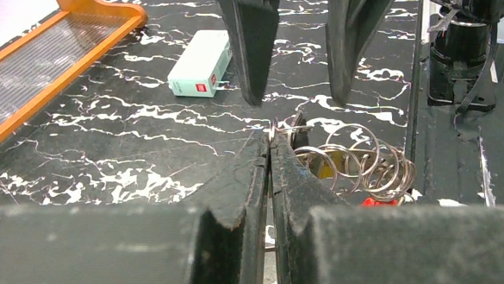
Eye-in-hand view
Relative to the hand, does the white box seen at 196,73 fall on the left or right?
To grasp the white box seen at 196,73, the jaws have to slide left.
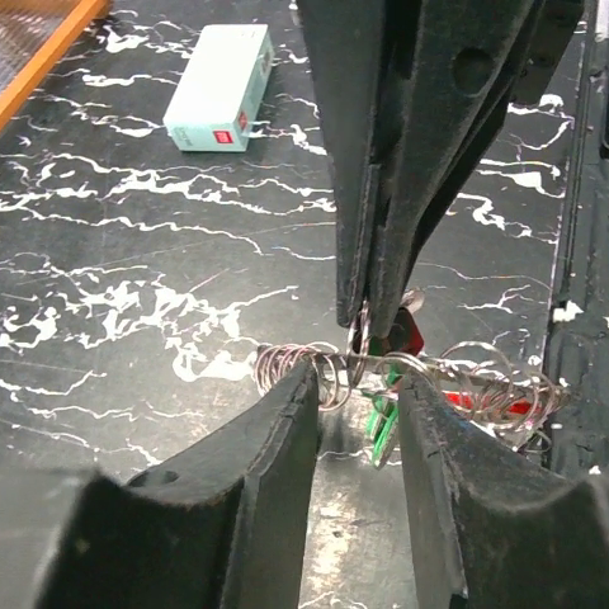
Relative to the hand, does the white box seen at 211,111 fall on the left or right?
To grasp the white box seen at 211,111, the jaws have to slide left.
